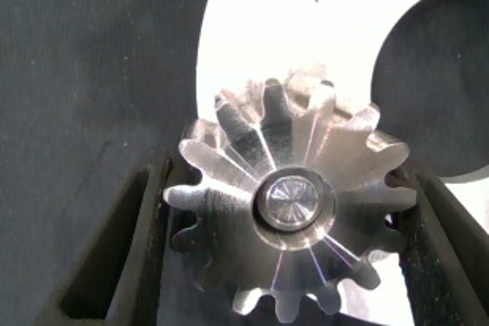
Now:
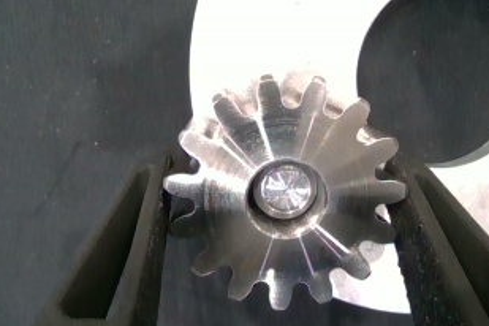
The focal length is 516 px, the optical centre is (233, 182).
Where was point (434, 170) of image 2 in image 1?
[442, 180]
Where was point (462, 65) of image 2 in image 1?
[479, 80]
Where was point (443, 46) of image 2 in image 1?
[461, 60]
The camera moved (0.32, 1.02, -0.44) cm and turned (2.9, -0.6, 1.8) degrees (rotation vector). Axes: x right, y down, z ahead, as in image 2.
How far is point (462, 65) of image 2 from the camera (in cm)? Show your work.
Match in image 1: (479, 80)
Lens distortion: small
Without the rotation = (479, 80) rotated by (-2.9, 0.6, -1.8) degrees = (480, 99)
Disparity in y = 99 - 65 = 34 px
Pixels from centre = 99 - 182 = -83 px
Depth = (focal length × move down - pixels from centre × move ahead) / disparity = (516 × 1.02 - (-83) × (-0.44)) / 34 = (526.32 - 36.52) / 34 = 489.8 / 34 = 14.4 cm
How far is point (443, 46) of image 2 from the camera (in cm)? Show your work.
Match in image 1: (461, 60)
Lens distortion: small
Without the rotation = (461, 60) rotated by (-2.9, 0.6, -1.8) degrees = (461, 80)
Disparity in y = 80 - 46 = 34 px
Pixels from centre = 80 - 182 = -102 px
Depth = (focal length × move down - pixels from centre × move ahead) / disparity = (516 × 1.02 - (-102) × (-0.44)) / 34 = (526.32 - 44.88) / 34 = 481.44 / 34 = 14.2 cm
